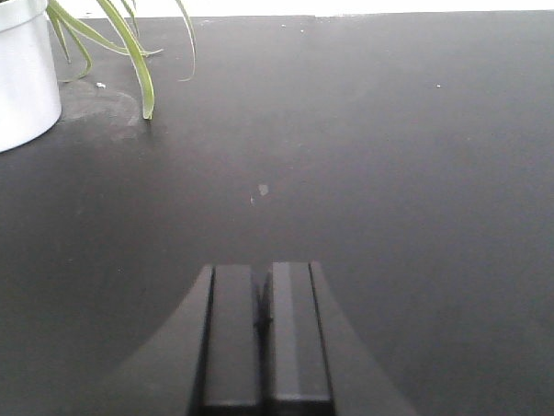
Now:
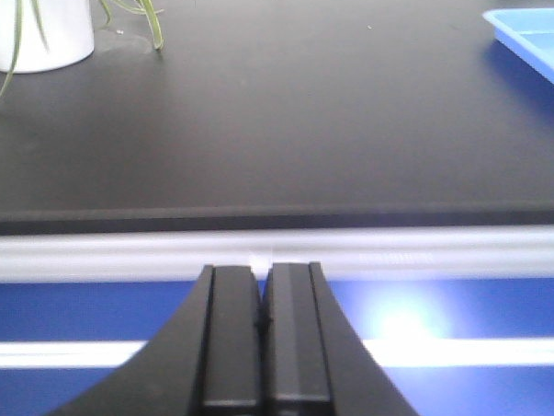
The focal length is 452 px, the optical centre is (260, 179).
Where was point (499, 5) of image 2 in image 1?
out of view
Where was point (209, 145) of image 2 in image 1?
hidden
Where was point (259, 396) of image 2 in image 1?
on the gripper
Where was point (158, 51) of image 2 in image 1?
[147, 122]
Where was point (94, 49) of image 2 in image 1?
[59, 118]
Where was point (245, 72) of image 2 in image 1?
[267, 168]
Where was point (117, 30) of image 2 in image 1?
[97, 82]
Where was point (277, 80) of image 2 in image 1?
[314, 188]
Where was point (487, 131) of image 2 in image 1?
out of view
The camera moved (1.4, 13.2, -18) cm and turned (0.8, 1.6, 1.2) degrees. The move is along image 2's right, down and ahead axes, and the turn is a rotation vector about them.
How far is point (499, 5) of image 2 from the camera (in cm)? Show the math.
Match in image 1: out of view, so can't triangulate
Estimated depth ~ 78.4 cm
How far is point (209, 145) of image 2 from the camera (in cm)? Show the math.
Match in image 1: hidden, so can't triangulate
Estimated depth ~ 42.5 cm
